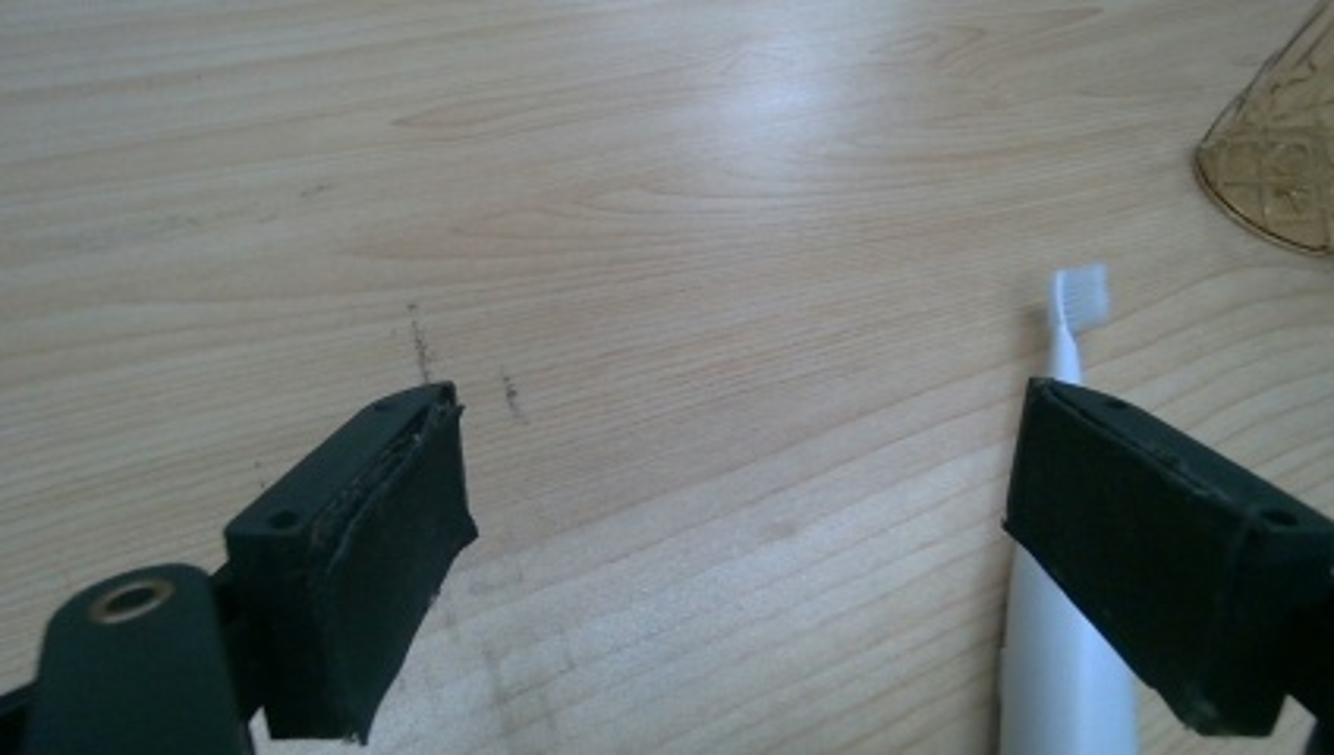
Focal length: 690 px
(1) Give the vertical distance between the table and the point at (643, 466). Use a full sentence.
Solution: The point at (643, 466) is 0 cm above the table.
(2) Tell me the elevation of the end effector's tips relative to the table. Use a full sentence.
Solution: The fingertips are 6 cm off the table.
